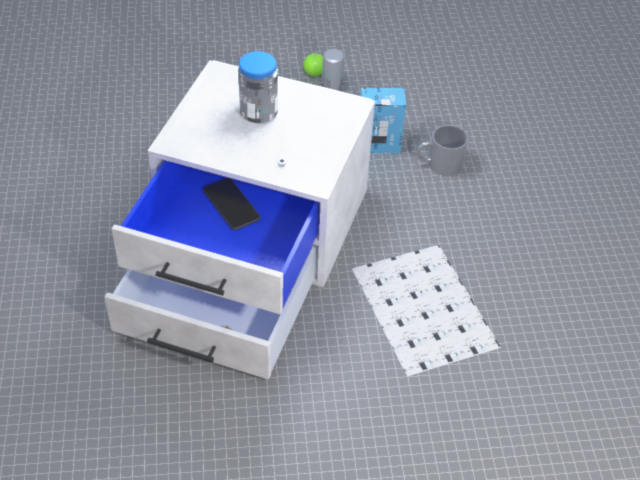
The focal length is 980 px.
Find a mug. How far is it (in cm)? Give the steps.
Pixel: (446, 150)
Opposite edges: (430, 167), (465, 133)
Apparent size = √((465 - 430)² + (167 - 133)²) = 49 px
True size ≈ 11.6 cm
Depth = focal length × true size / apparent size = 980 × 11.6 / 49 = 232.0 cm
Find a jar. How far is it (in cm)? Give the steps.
Pixel: (258, 87)
Opposite edges: (258, 52), (258, 122)
Apparent size = 122 - 52 = 70 px
True size ≈ 14.3 cm
Depth = focal length × true size / apparent size = 980 × 14.3 / 70 = 200.2 cm
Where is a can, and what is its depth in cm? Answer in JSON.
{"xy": [333, 69], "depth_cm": 241.6}
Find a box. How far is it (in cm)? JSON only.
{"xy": [387, 118], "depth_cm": 229.3}
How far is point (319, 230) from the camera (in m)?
1.96
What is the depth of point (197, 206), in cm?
204.0
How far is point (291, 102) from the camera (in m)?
2.08
